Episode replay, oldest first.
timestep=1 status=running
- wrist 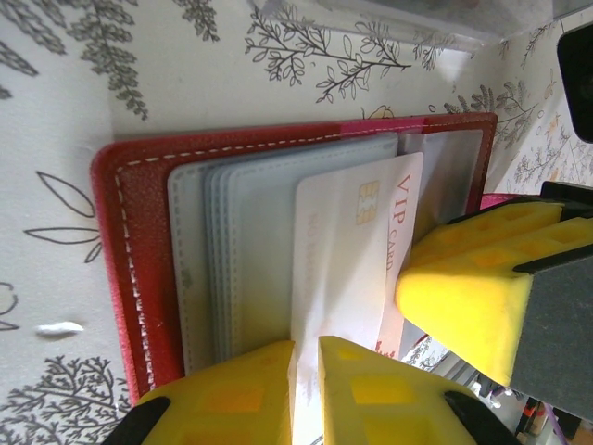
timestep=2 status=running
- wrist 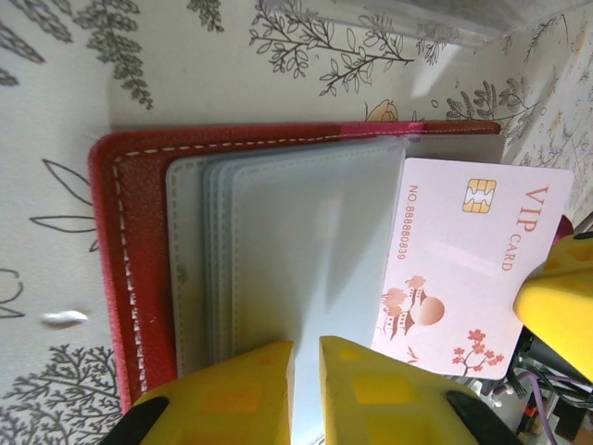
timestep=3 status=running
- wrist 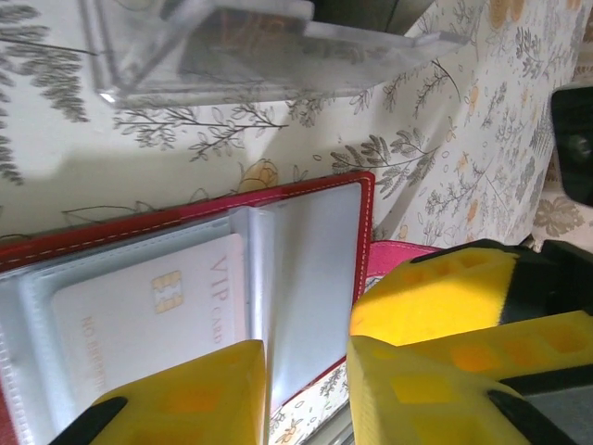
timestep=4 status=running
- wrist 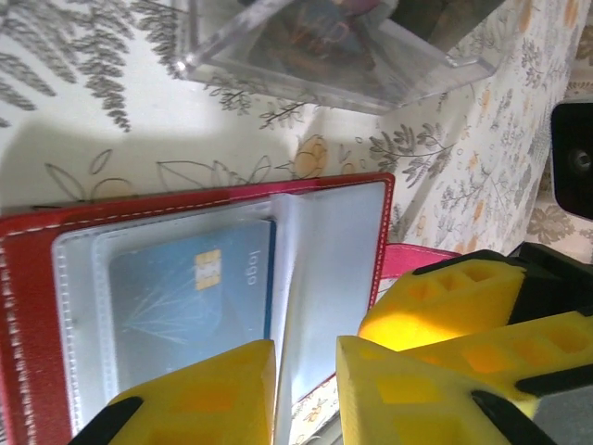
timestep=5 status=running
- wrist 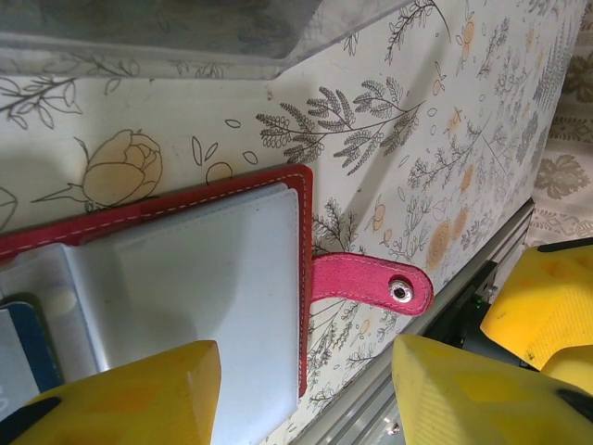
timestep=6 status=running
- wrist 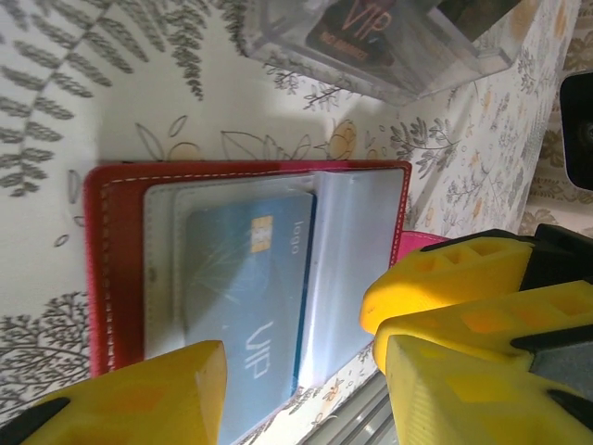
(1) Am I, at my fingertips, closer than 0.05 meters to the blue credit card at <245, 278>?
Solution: yes
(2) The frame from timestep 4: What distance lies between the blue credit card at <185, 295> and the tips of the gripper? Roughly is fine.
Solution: 0.04 meters
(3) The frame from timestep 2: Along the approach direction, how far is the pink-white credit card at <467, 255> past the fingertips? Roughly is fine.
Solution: 0.03 meters
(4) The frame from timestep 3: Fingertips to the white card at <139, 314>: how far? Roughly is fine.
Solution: 0.05 meters
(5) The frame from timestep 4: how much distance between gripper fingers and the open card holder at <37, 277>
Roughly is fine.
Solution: 0.06 meters
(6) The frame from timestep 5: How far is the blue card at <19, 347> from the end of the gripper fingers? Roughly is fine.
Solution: 0.06 meters
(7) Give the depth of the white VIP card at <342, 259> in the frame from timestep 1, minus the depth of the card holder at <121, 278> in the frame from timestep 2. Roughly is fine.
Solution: 0.03 meters
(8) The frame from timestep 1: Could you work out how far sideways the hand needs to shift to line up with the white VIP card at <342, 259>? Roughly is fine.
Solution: right: 0.01 meters
